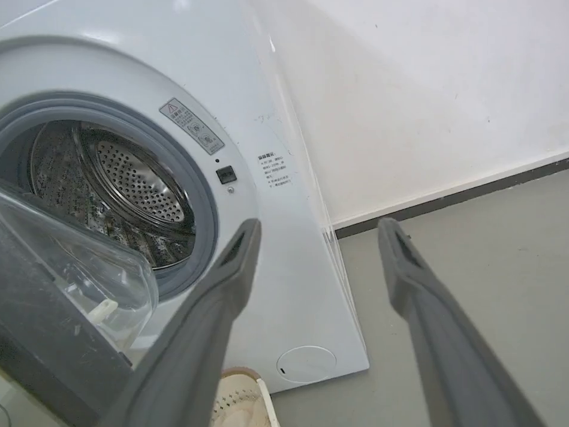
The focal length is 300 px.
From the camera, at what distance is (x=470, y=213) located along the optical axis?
2.914 feet

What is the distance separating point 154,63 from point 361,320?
0.65 metres

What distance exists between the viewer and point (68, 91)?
14.39 inches

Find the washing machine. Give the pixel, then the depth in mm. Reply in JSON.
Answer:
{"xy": [297, 286], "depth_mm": 467}

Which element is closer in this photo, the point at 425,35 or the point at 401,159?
the point at 425,35

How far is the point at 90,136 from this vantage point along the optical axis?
74.6 centimetres

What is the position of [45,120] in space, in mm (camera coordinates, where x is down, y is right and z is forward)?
(-113, -292, 377)

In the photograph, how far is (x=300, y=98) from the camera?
2.534ft

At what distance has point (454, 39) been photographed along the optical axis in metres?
0.69

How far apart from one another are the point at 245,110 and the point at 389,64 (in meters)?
0.56

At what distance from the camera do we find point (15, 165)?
45.3cm

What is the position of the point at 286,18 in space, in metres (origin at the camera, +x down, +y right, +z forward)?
(-0.460, 0.006, 0.687)

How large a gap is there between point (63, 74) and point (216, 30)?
19.4 centimetres

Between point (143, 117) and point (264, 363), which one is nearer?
point (143, 117)

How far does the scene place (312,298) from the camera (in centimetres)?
47.7

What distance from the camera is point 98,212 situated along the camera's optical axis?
75.3 cm

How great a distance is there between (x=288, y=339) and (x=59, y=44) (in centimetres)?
52.0

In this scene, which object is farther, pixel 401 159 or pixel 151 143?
pixel 401 159
